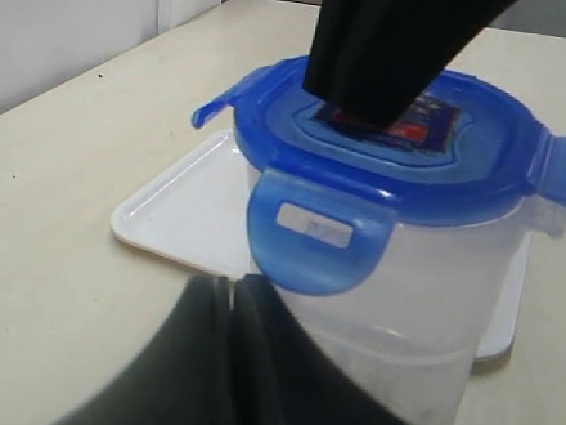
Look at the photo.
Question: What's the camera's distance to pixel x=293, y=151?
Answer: 158 mm

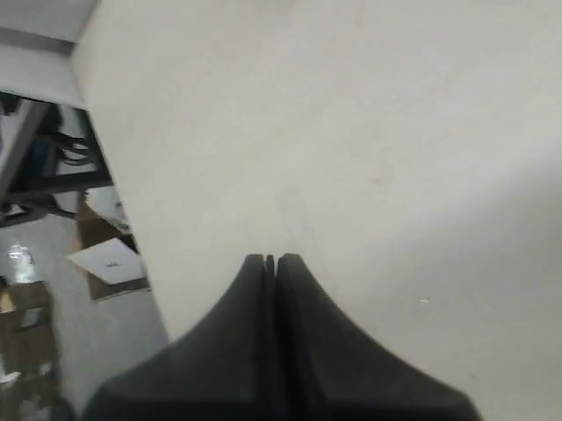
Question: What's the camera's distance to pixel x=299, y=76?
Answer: 286 mm

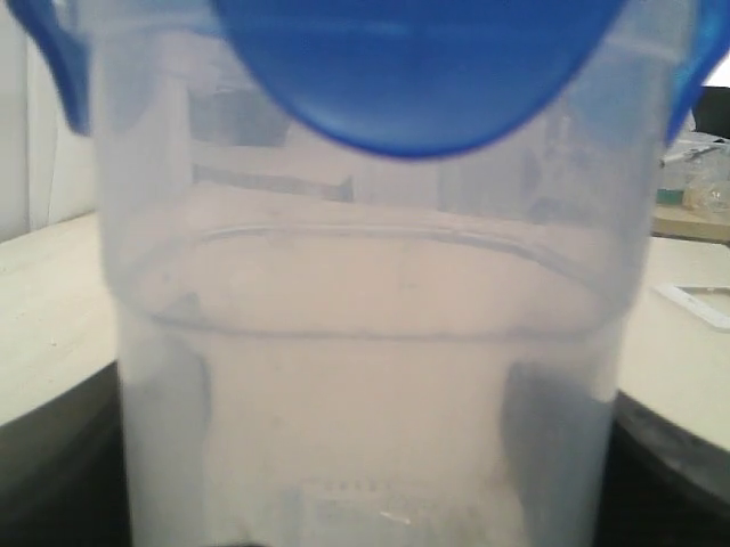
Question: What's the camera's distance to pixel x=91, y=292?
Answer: 401 mm

